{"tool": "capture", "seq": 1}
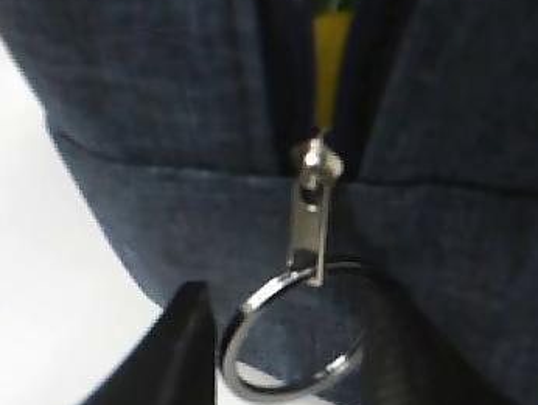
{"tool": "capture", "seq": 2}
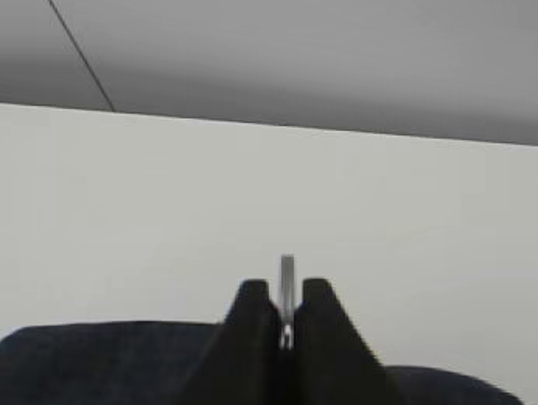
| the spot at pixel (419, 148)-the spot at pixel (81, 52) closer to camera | the spot at pixel (419, 148) |
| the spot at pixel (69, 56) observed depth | 0.58 metres |
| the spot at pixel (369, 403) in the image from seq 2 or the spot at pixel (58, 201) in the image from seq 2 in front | the spot at pixel (369, 403) in the image from seq 2 |
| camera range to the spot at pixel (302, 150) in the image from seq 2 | 0.48 metres |
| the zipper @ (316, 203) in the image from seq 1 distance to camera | 0.11 metres |
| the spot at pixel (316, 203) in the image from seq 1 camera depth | 0.11 metres |
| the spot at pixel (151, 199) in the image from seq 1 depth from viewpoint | 0.12 metres |
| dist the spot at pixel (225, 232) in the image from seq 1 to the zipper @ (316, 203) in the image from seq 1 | 0.02 metres |
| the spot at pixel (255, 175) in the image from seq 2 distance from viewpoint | 0.47 metres |
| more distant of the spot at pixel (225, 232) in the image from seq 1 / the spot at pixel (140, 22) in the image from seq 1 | the spot at pixel (225, 232) in the image from seq 1 |
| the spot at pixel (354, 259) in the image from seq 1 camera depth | 0.12 metres |
